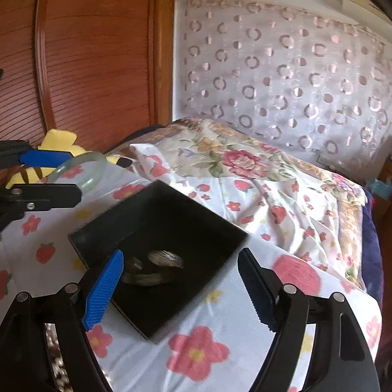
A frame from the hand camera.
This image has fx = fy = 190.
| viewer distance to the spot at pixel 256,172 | 88.2 centimeters |
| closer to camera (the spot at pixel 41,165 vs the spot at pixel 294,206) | the spot at pixel 41,165 |
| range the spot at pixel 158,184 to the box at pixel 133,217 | 5.0 centimeters |
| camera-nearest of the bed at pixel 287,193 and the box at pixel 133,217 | the box |
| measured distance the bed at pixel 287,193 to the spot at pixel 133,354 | 79.6 centimeters |
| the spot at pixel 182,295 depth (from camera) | 16.8 centimeters |
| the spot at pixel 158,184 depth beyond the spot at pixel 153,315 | 6.8 centimeters |
